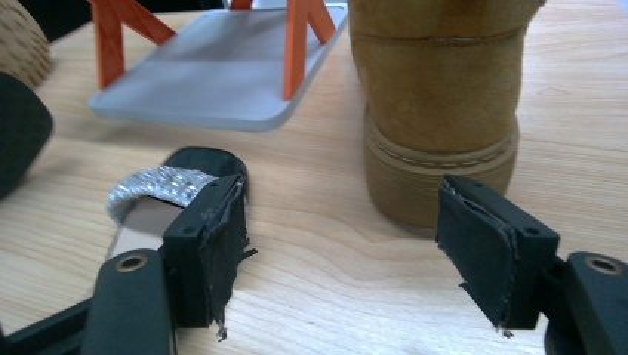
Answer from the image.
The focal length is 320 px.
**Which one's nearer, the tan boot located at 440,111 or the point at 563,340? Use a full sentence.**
In this photo, of the tan boot located at 440,111 and the point at 563,340, the one closer to the camera is the point at 563,340.

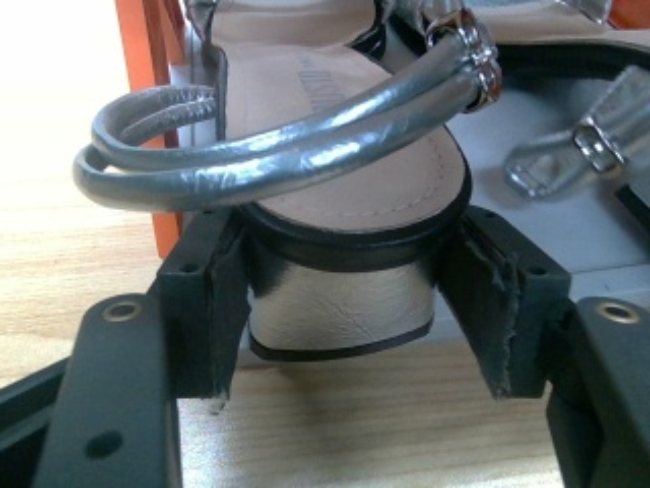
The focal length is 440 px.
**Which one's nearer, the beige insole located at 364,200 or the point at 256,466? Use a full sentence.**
In this photo, of the beige insole located at 364,200 and the point at 256,466, the one closer to the camera is the beige insole located at 364,200.

